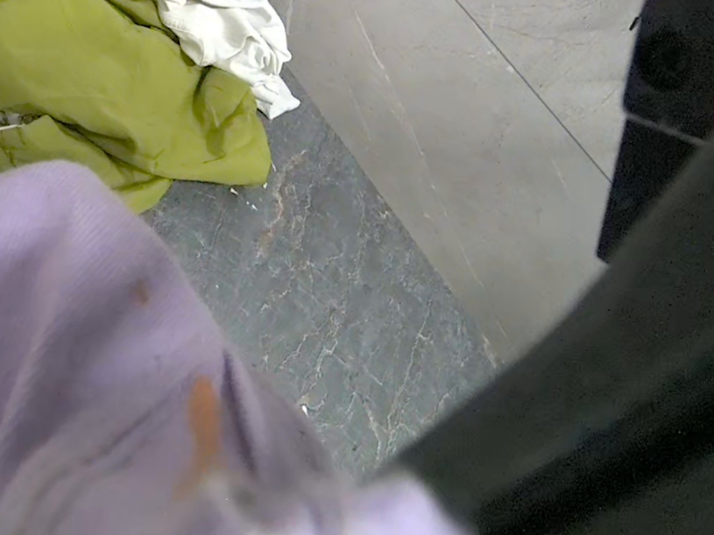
Between pixel (364, 149) and pixel (342, 448), the one closer to the camera is pixel (342, 448).
Between pixel (460, 67) and pixel (181, 216), the one closer to the camera is pixel (181, 216).
Between pixel (243, 146) and pixel (445, 309), the one closer to the camera is pixel (243, 146).
The Euclidean distance from pixel (18, 23) to pixel (445, 309) measures 515 millimetres.
The distance between the lens and pixel (18, 23) is 368 millimetres.
The straight-line distance between pixel (342, 448) and pixel (243, 146) is 247 millimetres.
